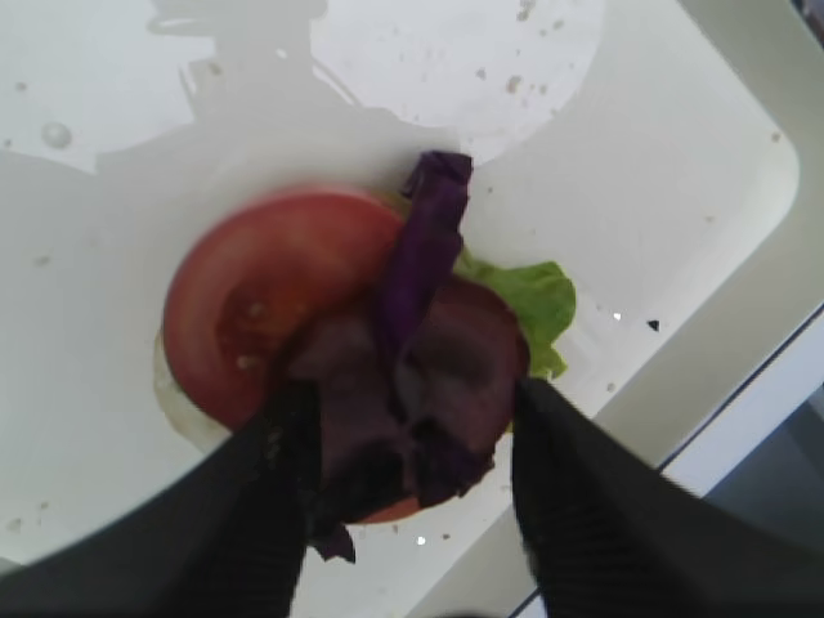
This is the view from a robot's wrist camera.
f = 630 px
The estimated depth of the round red tomato slice from the camera is 13.0 centimetres.
The longest measurement of the round red tomato slice is around 5.7 centimetres.
The real width of the round red tomato slice is roughly 2.8 centimetres.
